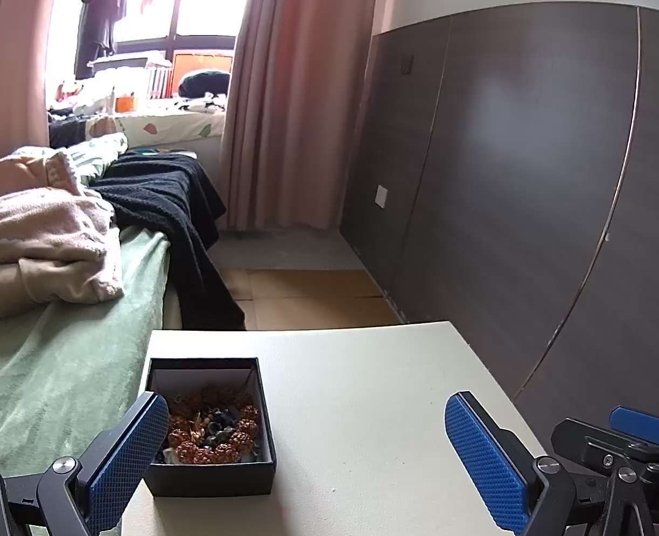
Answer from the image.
distance from camera to the box at (211,478):
19.4 centimetres.
the spot at (41,413)-the spot at (389,305) closer to camera:
The spot at (41,413).
the jewelry at (214,426) camera depth:
25.1 centimetres.
the spot at (229,135) distance from viewpoint:
142.4 centimetres.
sensor-to-spot at (211,492) distance:
20.6 centimetres.
the spot at (120,352) distance from lens:
33.5 centimetres.
the spot at (298,502) vs the spot at (268,99) nearer:
The spot at (298,502).
estimated 3D distance, the box at (211,478) to the jewelry at (214,426):
6.1 centimetres.
